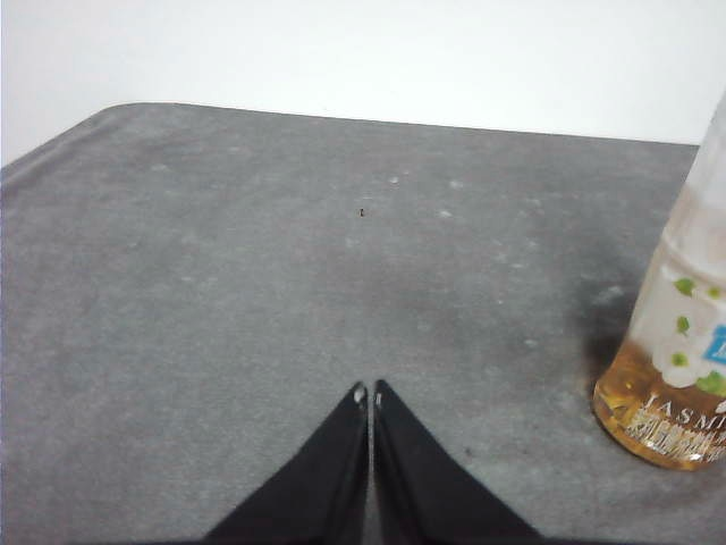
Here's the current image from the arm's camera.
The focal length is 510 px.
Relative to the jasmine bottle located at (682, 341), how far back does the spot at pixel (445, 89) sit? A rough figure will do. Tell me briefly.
Around 48 cm deeper.
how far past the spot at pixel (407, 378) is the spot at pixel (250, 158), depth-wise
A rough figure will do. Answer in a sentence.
It's 27 cm farther away.
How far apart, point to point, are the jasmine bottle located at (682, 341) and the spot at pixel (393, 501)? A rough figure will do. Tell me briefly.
Close to 17 cm.
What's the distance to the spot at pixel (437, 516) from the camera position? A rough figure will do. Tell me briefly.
About 7 cm.
